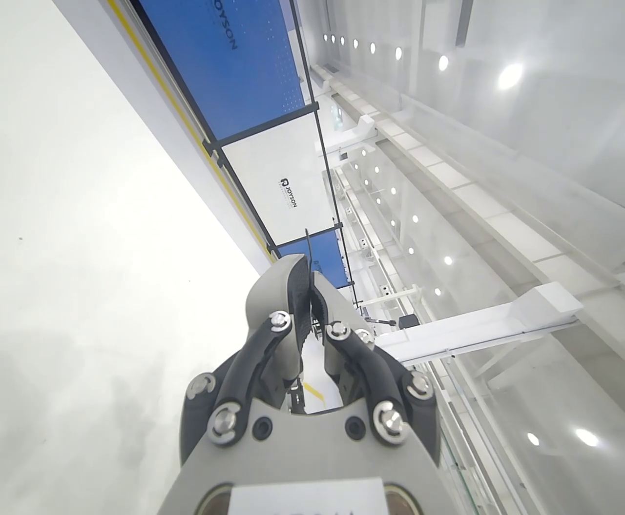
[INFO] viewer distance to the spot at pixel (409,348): 3916 mm.
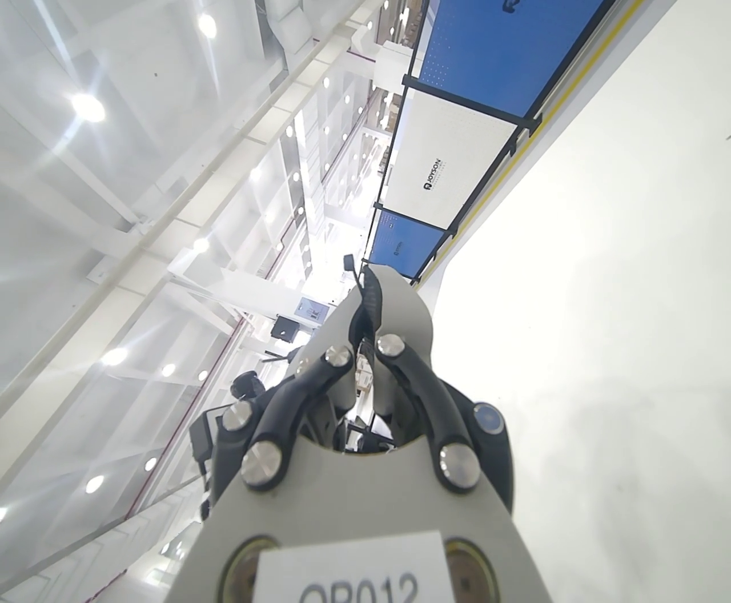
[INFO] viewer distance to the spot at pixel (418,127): 2311 mm.
